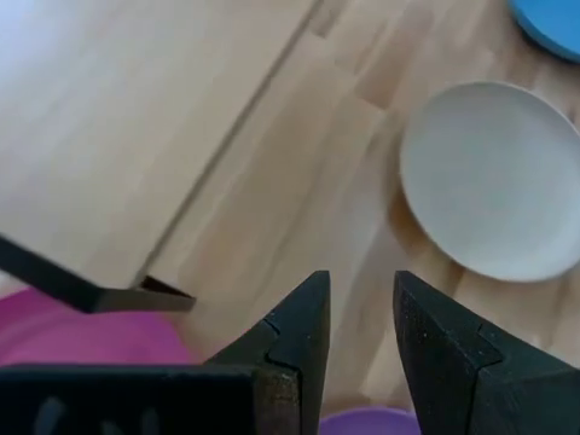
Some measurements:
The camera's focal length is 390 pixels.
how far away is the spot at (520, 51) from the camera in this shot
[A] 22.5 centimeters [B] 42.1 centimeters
[B] 42.1 centimeters
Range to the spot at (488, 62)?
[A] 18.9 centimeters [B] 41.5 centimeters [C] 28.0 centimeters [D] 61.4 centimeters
[B] 41.5 centimeters
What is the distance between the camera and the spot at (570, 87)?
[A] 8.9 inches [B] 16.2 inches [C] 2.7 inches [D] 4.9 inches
[B] 16.2 inches
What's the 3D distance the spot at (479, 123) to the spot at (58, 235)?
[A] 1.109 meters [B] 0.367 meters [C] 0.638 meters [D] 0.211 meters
[B] 0.367 meters
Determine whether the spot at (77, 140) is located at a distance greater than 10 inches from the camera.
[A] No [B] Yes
[A] No
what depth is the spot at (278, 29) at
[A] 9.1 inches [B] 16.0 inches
[A] 9.1 inches
